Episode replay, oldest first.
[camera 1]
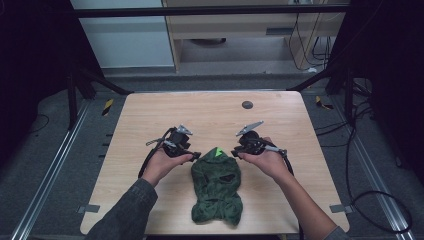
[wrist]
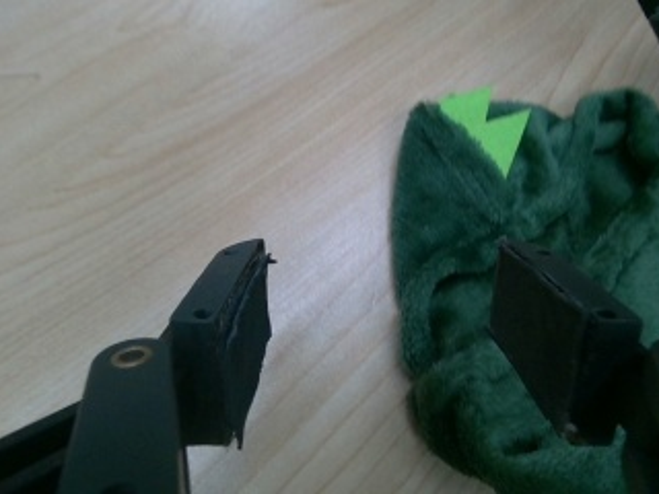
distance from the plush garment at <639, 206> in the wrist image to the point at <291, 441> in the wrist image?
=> 5.8 inches
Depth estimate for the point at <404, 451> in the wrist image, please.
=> 5.6 inches
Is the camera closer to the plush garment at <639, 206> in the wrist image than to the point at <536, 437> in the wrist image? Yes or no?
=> No
